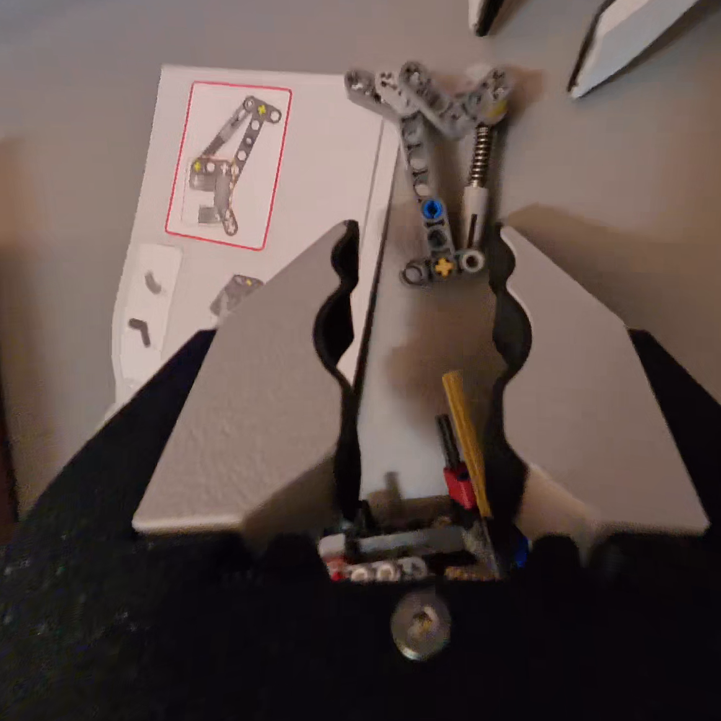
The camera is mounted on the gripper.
Which is the far one, the surface at 42,34 or the surface at 312,378?
Answer:
the surface at 42,34
depth of the surface at 541,314
Answer:
roughly 0.094 m
Calculate the distance from the surface at 541,314 to the surface at 312,378.
Answer:
roughly 0.046 m
Distance from camera to the surface at 516,269 minus distance to the surface at 522,416: what is it?
Answer:
roughly 0.029 m
In this picture, how far from the camera is the surface at 412,516?
Answer:
roughly 0.176 m
The surface at 42,34 to the surface at 516,269, how far?
Answer:
roughly 0.235 m
I'd like the distance from the camera to the surface at 659,16.
Answer:
roughly 0.098 m
What's the straight distance from the surface at 659,16 over to the surface at 522,416?
Answer:
roughly 0.102 m
